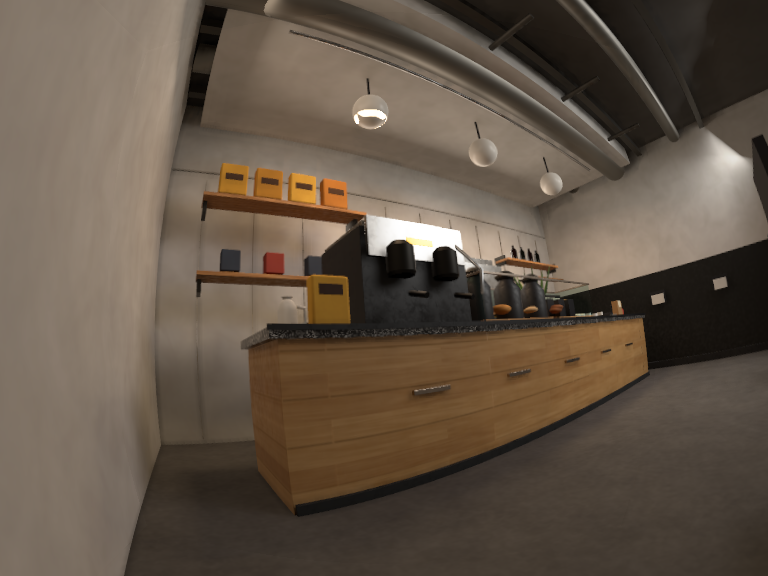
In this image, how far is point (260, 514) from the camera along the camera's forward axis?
1432 mm

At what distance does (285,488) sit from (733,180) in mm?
6994

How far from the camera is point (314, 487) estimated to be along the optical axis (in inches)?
60.48

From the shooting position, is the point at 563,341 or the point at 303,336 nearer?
the point at 303,336

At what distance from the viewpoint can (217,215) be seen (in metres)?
3.547

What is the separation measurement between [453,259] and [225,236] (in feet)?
8.451

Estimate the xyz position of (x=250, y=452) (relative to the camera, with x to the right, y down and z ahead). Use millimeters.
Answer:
(-1181, 1455, 2719)

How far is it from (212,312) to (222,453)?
1431mm

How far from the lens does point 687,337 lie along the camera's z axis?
166.97 inches

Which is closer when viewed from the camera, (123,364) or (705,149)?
(123,364)

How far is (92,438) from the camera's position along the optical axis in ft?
2.583

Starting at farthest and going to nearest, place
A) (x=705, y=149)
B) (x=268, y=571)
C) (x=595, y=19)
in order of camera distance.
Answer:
1. (x=705, y=149)
2. (x=595, y=19)
3. (x=268, y=571)

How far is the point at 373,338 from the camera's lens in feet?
6.257

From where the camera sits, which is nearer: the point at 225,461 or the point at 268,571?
the point at 268,571

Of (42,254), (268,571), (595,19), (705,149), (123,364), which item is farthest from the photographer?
(705,149)

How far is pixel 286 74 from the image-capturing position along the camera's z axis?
3061 mm

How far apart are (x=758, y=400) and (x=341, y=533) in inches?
120.36

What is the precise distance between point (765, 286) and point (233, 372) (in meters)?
7.394

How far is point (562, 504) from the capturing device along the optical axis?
1.232 meters

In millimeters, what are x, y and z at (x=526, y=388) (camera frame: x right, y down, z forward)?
(1110, 783, 2506)

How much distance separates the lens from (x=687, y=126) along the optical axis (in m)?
4.046

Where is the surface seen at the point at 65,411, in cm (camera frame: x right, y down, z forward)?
(-82.5, 32.0, 60.2)

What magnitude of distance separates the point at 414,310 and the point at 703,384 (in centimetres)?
342.0
